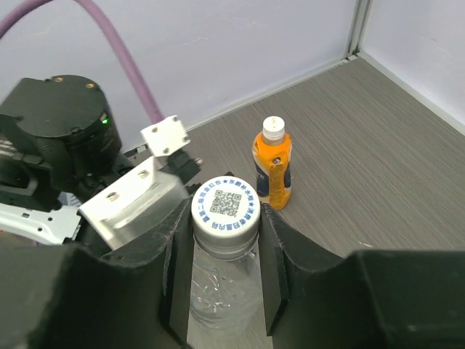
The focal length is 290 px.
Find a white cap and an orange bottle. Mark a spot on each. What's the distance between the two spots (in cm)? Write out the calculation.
White cap: at (225, 210), depth ≈ 11.7 cm
Orange bottle: at (272, 148), depth ≈ 40.7 cm
Gap in the image plane ≈ 7.8 cm
Depth gap = 40.7 − 11.7 = 29.0 cm
Total distance = √(gap in the image plane² + depth gap²) = √(7.8² + 29.0²) = 30.0 cm
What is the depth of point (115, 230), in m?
0.137
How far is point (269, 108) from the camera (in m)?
0.712
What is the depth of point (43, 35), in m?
0.496
